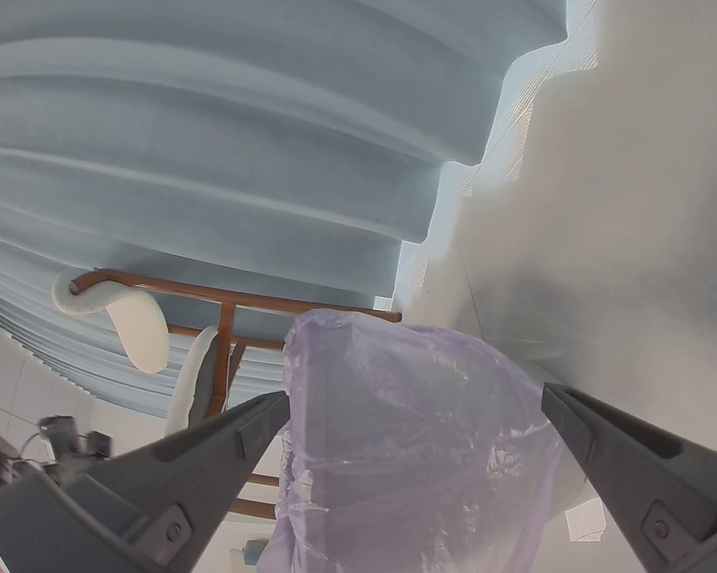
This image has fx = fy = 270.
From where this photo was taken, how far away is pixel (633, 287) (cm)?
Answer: The range from the camera to pixel (633, 287) is 16.1 cm.
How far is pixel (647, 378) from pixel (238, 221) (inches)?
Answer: The real-world distance between pixel (647, 378) and pixel (238, 221) is approximately 26.2 in.
